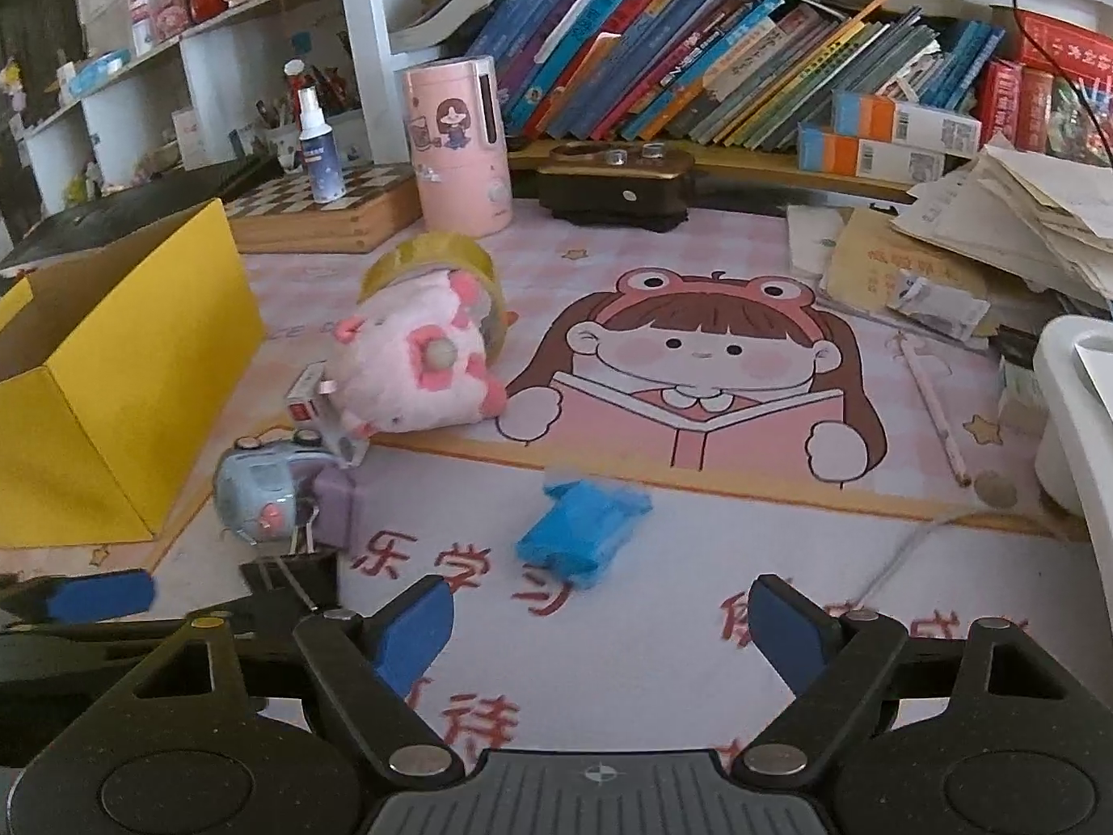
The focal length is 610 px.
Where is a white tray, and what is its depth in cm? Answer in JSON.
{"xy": [1095, 465], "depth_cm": 17.7}
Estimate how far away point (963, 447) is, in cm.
27.5
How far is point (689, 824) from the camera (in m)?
0.05
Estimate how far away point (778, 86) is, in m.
0.51
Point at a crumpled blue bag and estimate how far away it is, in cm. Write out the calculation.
Pixel: (581, 523)
Endpoints: (557, 581), (605, 484)
Apparent size = sqrt((605 - 557)^2 + (581 - 484)^2) = 108 px
True size ≈ 4.3 cm
Distance = focal length * true size / apparent size = 610 * 4.3 / 108 = 24.3 cm
